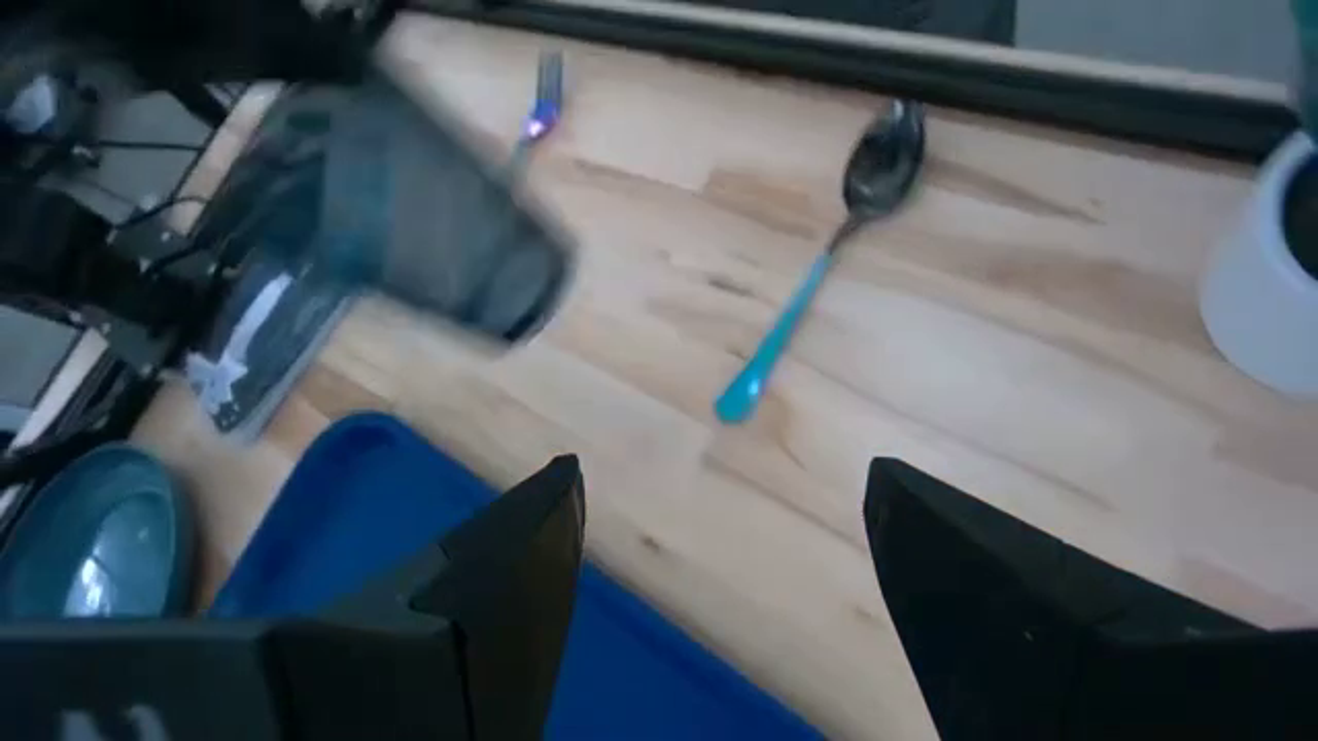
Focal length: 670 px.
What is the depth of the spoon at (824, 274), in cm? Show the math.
True size ≈ 20.2 cm
Endpoints: (744, 421), (918, 104)
Size in pixels = sqrt((918 - 744)^2 + (421 - 104)^2) = 362 px
Depth = focal length * true size / size in pixels = 670 * 20.2 / 362 = 37.4 cm
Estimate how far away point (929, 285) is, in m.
0.361
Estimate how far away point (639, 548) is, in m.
0.378
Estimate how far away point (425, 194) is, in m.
0.234
